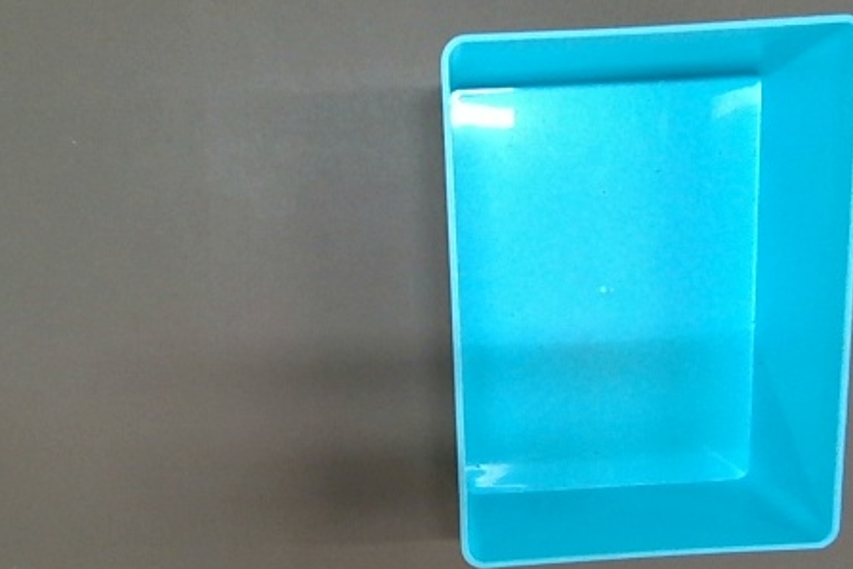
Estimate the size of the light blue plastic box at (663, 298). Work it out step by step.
Actual size ≈ 32.1 cm
Edge pixels: (652, 27), (674, 552)
Apparent size = √((674 − 652)² + (552 − 27)²) = 525 px
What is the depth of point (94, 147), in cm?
51.8
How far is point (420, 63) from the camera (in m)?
0.511
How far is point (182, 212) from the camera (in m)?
0.526
